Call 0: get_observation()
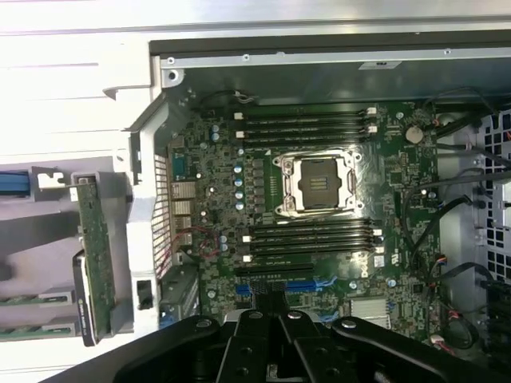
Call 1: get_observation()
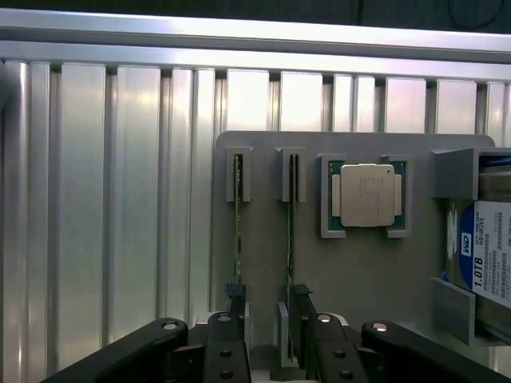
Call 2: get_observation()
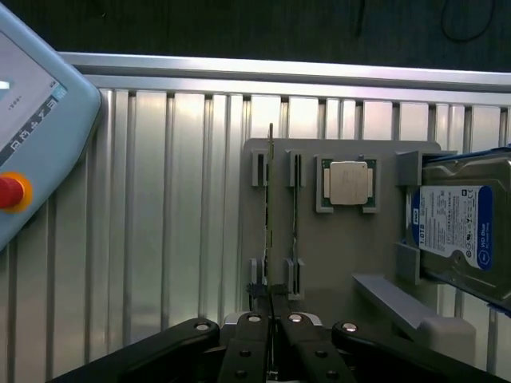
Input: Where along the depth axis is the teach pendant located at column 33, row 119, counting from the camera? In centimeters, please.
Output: 29.2 centimetres.
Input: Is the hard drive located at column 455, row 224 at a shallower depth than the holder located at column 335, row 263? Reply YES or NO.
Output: YES.
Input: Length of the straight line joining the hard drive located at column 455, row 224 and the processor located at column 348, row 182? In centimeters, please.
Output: 10.0 centimetres.
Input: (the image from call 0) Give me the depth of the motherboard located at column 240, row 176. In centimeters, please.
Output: 35.8 centimetres.
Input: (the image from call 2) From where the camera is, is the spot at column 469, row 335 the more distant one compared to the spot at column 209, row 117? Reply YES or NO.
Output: NO.
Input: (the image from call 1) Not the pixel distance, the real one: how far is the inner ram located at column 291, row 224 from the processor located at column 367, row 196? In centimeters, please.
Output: 5.6 centimetres.
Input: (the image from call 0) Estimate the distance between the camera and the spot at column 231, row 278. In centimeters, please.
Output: 36.2 centimetres.
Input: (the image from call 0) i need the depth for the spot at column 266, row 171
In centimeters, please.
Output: 35.9 centimetres.
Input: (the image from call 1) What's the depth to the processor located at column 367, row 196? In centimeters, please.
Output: 21.5 centimetres.
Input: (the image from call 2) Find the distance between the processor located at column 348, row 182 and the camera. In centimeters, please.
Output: 31.2 centimetres.
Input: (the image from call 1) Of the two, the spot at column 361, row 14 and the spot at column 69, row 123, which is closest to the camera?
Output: The spot at column 69, row 123.
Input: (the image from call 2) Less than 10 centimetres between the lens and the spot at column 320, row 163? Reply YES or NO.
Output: NO.
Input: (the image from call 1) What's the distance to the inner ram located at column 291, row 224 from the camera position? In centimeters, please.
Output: 20.9 centimetres.
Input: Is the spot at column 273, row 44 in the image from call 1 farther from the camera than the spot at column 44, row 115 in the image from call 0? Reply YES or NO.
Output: NO.
